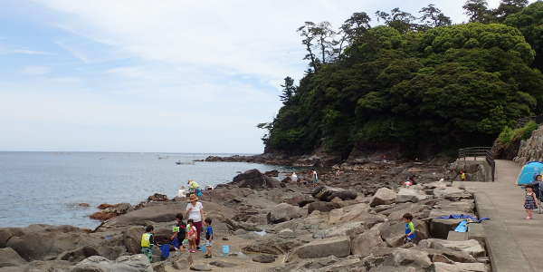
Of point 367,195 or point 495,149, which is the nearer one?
point 367,195

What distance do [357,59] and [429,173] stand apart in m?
37.6

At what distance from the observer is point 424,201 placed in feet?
44.6

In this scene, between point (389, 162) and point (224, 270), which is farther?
point (389, 162)

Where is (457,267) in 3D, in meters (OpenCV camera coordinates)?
(2.68, 1.88, 5.89)

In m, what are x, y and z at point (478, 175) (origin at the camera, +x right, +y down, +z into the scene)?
(13.60, 2.59, 26.91)

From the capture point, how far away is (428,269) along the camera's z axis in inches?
235

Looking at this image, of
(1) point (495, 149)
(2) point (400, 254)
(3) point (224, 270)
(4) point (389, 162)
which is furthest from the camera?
(4) point (389, 162)

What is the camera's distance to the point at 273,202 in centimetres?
2680

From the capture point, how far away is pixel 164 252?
12.0m

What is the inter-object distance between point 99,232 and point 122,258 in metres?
8.63

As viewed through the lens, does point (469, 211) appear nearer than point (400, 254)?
No

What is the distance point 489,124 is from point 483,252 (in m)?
49.7

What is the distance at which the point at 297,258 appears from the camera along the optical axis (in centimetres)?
991

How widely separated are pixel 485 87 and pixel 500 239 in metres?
51.0

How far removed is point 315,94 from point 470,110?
30006 mm

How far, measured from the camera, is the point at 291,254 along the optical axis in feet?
33.7

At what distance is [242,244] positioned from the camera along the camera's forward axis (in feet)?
45.0

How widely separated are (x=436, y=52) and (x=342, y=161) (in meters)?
23.7

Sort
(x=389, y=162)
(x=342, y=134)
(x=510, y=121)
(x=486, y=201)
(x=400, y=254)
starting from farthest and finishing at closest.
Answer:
1. (x=342, y=134)
2. (x=389, y=162)
3. (x=510, y=121)
4. (x=486, y=201)
5. (x=400, y=254)

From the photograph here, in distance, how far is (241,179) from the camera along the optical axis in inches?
1419

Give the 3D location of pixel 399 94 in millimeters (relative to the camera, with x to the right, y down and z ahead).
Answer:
(18750, -6029, 59906)

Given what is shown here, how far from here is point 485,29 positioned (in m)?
62.6
